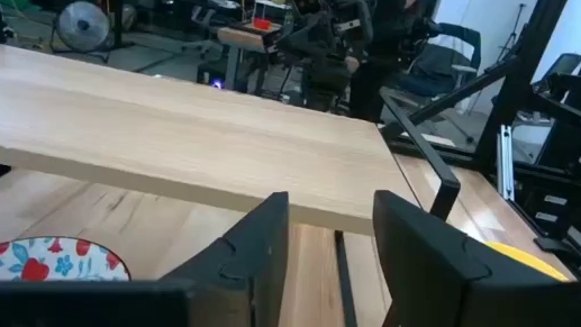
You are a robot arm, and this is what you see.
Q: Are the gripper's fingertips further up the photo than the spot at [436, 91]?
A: No.
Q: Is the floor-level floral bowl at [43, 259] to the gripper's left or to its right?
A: Left, as far as I can tell.
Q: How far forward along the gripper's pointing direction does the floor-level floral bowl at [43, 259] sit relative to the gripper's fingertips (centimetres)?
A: Still 12 cm.
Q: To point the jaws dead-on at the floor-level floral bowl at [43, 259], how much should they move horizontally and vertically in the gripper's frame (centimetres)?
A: Move the gripper 20 cm left and 11 cm down.
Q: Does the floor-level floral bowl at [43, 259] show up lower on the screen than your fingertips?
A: Yes.
